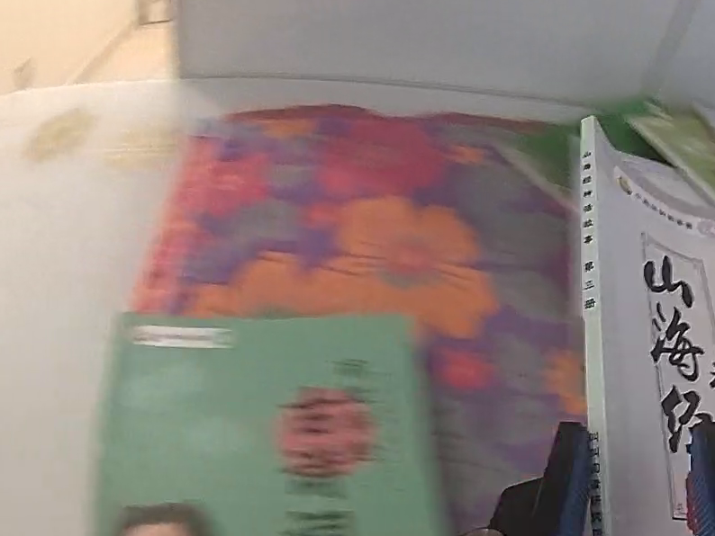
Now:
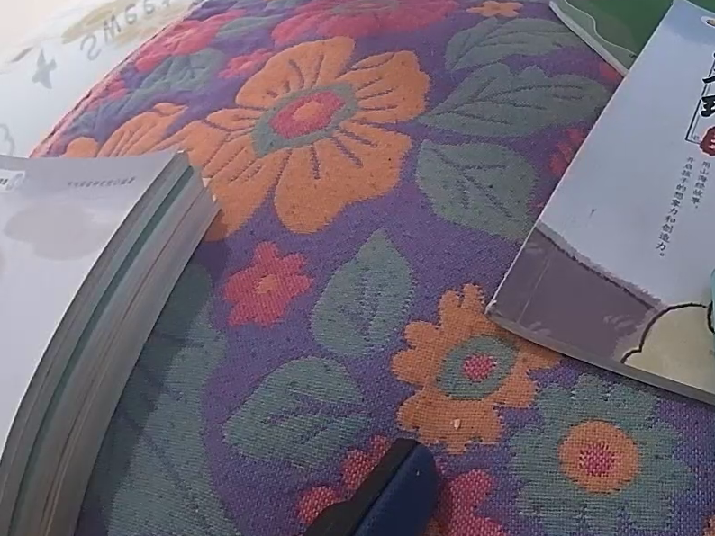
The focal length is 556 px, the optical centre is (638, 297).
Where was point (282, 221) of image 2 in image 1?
[452, 335]
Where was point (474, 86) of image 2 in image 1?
[497, 230]
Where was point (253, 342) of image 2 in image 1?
[483, 399]
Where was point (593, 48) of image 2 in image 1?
[544, 188]
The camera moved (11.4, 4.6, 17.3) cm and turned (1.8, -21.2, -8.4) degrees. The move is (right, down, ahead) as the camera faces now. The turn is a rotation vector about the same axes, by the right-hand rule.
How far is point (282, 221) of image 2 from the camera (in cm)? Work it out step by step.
Same point in image 1: (452, 335)
Lens distortion: too large to triangulate
Depth ≈ 14.1 cm
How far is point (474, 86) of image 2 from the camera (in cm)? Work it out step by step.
Same point in image 1: (497, 230)
Lens distortion: too large to triangulate
Depth ≈ 20.0 cm
